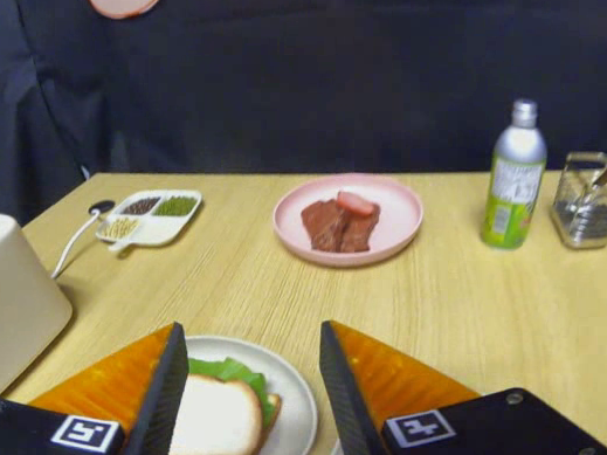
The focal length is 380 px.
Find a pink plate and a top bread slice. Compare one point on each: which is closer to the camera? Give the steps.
Pink plate: at (401, 218), depth ≈ 49.5 cm
Top bread slice: at (216, 422), depth ≈ 22.9 cm
Depths: 22.9 < 49.5
Closer: top bread slice
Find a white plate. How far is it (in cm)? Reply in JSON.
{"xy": [296, 428], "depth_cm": 23.3}
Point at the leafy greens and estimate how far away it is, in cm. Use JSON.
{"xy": [234, 371], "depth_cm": 29.5}
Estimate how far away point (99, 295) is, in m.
0.455
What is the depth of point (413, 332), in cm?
32.1
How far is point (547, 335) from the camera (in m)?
0.259
